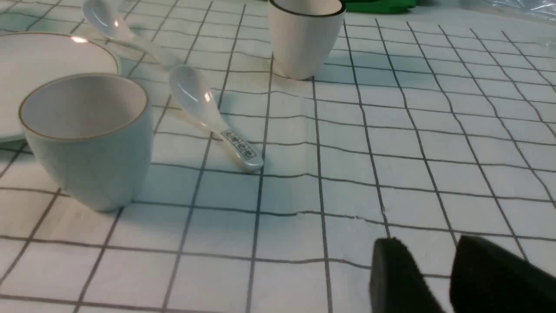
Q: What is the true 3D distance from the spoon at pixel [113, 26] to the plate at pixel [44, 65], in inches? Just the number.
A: 4.6
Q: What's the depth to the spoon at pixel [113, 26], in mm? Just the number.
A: 478
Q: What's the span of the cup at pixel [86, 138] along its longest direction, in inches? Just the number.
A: 3.7
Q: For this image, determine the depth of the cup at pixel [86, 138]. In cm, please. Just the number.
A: 21.5
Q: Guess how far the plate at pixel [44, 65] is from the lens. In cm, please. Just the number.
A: 38.7
